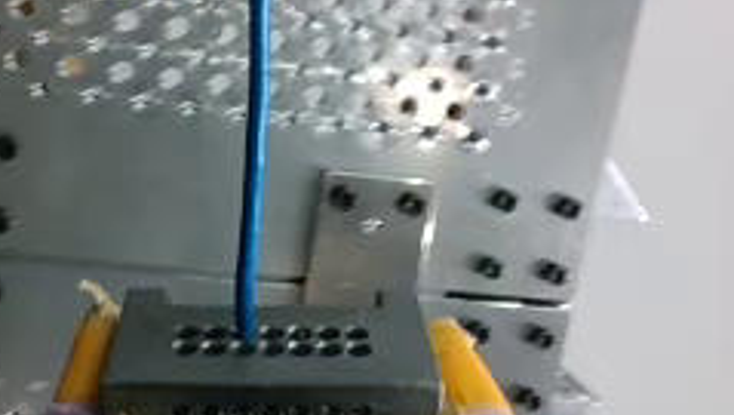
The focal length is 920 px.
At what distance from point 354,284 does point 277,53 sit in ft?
0.337

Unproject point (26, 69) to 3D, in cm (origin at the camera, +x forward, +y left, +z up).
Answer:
(34.9, 13.2, 5.4)

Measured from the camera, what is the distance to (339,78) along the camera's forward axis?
1.248 feet

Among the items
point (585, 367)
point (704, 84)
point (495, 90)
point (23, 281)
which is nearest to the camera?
point (23, 281)

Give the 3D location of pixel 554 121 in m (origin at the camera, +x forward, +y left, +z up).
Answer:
(0.405, -0.079, 0.037)

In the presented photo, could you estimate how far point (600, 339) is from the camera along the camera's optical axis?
0.462 m

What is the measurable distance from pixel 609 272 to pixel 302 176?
159 millimetres

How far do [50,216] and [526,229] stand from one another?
203mm

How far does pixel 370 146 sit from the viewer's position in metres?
0.389

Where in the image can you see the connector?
(274, 345)

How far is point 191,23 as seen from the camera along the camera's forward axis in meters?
0.360

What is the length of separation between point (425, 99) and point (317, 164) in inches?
2.05

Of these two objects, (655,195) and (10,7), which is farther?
(655,195)

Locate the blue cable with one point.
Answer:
[253,44]

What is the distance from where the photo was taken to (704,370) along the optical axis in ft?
1.571

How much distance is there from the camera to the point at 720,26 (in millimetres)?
418

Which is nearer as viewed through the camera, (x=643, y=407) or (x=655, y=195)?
(x=655, y=195)

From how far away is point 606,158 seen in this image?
415 mm

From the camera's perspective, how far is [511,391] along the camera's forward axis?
429 millimetres
